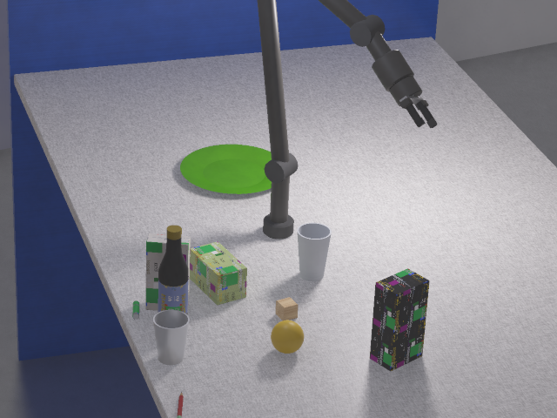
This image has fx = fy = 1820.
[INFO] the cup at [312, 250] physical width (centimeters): 6
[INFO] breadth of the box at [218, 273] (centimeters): 10
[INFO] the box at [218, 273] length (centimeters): 15
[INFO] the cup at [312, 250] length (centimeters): 12
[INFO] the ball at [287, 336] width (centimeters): 6
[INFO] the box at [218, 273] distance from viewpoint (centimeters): 377
